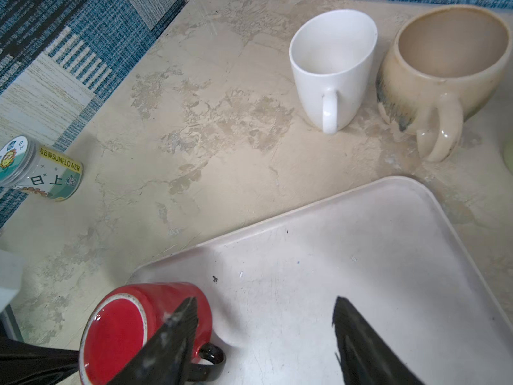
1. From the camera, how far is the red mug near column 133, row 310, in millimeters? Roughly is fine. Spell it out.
one hundred eighty-five millimetres
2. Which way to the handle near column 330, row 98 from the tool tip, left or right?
right
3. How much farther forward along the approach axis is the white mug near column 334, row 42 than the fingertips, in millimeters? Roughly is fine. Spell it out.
two hundred twenty-one millimetres
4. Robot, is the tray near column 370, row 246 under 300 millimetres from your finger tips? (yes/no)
yes
